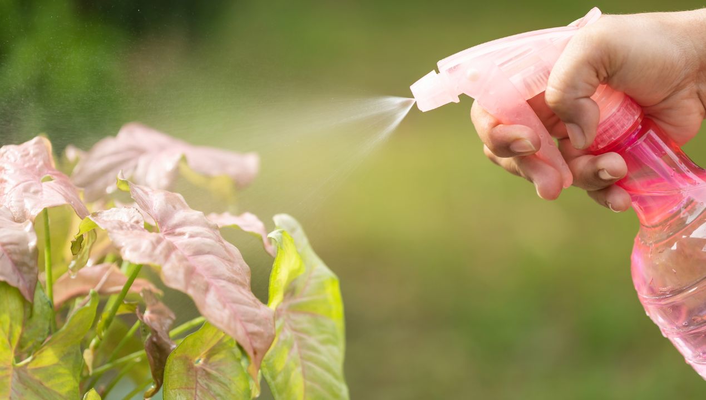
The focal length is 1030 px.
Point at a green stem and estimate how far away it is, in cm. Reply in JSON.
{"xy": [49, 270], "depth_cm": 50.1}
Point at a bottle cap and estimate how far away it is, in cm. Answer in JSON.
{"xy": [613, 116], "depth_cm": 55.4}
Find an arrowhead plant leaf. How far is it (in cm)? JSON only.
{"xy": [193, 264], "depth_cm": 44.3}
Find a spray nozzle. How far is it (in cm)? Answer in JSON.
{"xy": [504, 80], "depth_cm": 53.7}
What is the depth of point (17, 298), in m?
0.446
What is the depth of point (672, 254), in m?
0.574
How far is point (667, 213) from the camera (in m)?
0.580
